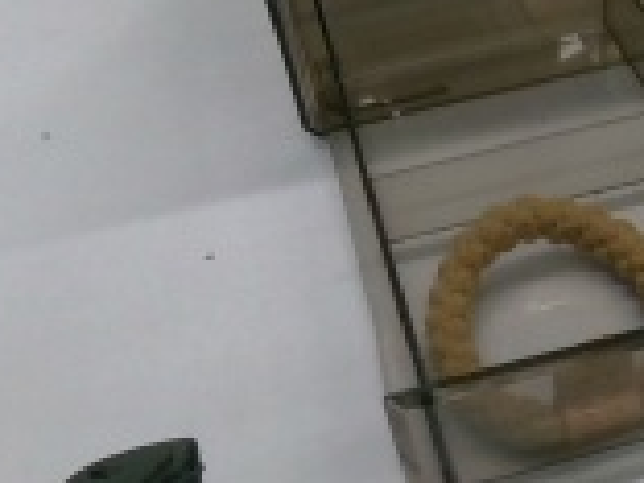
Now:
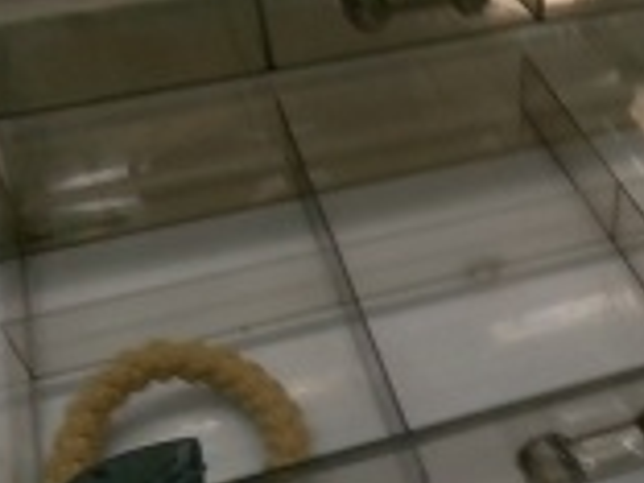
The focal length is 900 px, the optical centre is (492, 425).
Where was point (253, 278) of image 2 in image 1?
[592, 143]
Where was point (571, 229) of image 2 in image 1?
out of view
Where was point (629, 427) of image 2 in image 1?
out of view
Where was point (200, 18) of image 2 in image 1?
out of view
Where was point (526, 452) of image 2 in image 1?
out of view
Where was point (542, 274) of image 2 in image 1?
out of view
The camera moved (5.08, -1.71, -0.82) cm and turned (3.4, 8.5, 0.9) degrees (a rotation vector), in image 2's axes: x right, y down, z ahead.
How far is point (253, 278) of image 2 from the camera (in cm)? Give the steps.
Same point in image 1: (592, 143)
Lens distortion: small
With the camera's turn undone = (592, 143) rotated by (-3.4, -8.5, -0.9) degrees = (454, 202)
Disparity in x = 454 - 253 = 201 px
Pixels from centre = 454 - 492 = -38 px
Depth = (focal length × move right - pixels from centre × move ahead) / disparity = (900 × 5.08 - (-38) × (-0.82)) / 201 = (4572 - 31.16) / 201 = 4540.84 / 201 = 22.6 cm
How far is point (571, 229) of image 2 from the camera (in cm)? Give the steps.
Same point in image 1: out of view, so can't triangulate
Estimated depth ≈ 23.9 cm
